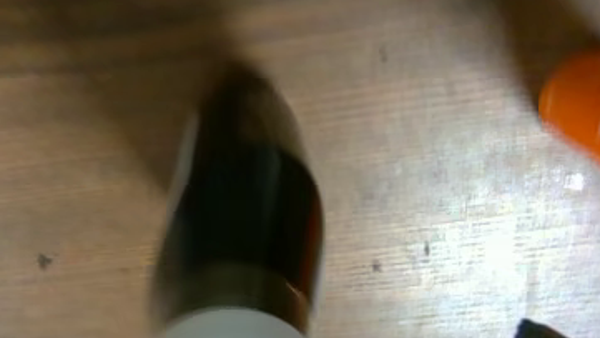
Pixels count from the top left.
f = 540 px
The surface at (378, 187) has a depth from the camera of 0.180 meters.
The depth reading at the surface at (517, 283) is 0.202 meters.
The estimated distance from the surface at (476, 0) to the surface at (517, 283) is 0.101 meters.
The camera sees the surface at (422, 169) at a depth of 0.179 meters.
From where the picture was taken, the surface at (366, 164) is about 0.176 meters away.
